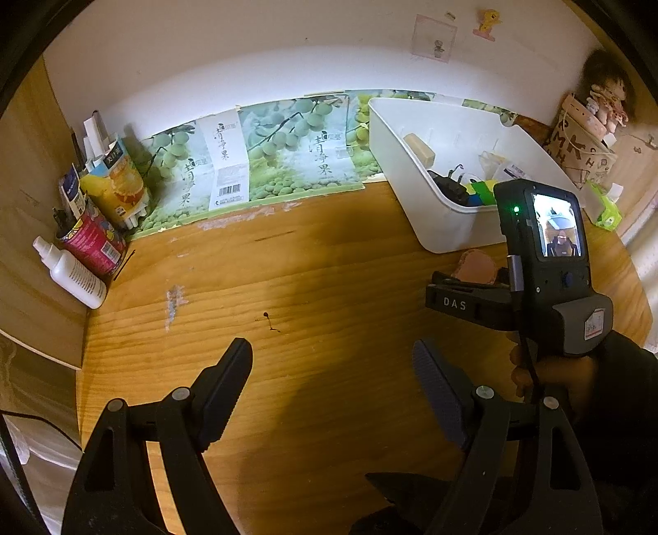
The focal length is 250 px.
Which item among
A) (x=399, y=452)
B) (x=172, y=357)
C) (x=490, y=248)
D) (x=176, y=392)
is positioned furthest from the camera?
(x=490, y=248)

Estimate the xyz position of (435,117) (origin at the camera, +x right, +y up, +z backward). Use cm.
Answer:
(17.9, 26.8, -34.0)

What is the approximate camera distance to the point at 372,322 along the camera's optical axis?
0.235 metres

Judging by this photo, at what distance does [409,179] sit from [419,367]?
21.6 cm

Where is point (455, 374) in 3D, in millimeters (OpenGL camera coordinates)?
(48, -38, -82)

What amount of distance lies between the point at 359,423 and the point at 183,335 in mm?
192

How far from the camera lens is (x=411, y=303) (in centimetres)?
24.5

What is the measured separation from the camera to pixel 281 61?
233mm

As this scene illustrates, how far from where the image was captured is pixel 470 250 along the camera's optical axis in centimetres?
25.9

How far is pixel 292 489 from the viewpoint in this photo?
15.7cm

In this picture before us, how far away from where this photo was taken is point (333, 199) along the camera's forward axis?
315 mm

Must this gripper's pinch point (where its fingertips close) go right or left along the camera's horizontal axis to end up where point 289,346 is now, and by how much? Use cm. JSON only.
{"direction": "left", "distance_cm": 3.7}

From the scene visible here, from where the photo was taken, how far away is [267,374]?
0.210 m

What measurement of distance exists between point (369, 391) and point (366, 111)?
372 millimetres

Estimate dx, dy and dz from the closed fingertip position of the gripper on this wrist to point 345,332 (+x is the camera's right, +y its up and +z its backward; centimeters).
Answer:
(1.5, -1.9, -10.0)

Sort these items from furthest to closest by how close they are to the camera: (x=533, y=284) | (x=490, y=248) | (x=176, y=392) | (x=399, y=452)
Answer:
1. (x=490, y=248)
2. (x=399, y=452)
3. (x=533, y=284)
4. (x=176, y=392)

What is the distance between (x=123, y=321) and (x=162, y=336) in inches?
2.84

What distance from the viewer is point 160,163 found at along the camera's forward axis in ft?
1.000

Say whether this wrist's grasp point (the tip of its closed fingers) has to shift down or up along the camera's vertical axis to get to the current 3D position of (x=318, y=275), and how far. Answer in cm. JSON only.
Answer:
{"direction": "up", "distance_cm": 3.4}

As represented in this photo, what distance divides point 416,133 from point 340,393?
40.9cm

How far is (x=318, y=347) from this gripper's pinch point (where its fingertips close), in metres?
0.099

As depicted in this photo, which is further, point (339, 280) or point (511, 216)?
point (339, 280)

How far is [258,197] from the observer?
31.7 centimetres

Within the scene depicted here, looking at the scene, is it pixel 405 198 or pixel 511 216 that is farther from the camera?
pixel 405 198

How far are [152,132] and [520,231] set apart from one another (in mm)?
436

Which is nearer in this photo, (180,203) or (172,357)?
(172,357)

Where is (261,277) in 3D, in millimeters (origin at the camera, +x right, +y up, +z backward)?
(-71, -3, -259)
